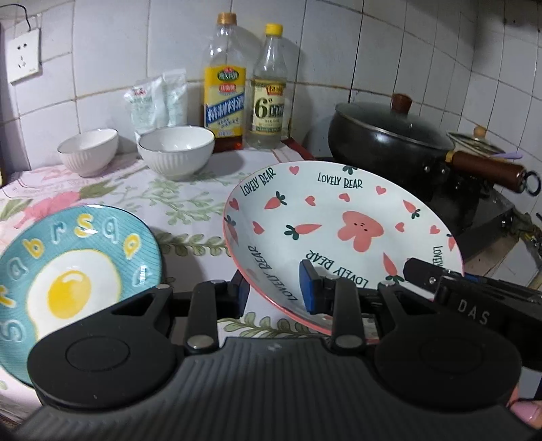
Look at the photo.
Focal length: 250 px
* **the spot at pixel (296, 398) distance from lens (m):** 0.04
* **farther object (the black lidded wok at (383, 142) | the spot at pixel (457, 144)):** spot at pixel (457, 144)
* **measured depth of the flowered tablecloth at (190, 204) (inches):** 12
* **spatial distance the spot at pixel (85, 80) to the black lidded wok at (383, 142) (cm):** 53
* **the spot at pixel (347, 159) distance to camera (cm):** 42
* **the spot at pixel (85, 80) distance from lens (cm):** 32
